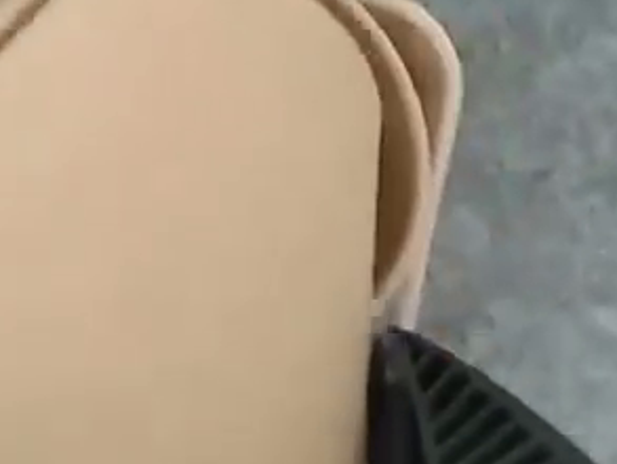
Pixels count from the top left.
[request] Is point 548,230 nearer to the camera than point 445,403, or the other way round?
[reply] point 445,403
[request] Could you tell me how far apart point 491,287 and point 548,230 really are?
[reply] 28 millimetres
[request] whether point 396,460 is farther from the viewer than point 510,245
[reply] nope
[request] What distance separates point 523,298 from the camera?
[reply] 322 millimetres
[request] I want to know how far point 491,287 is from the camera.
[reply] 321 millimetres
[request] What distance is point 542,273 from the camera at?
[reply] 323 millimetres
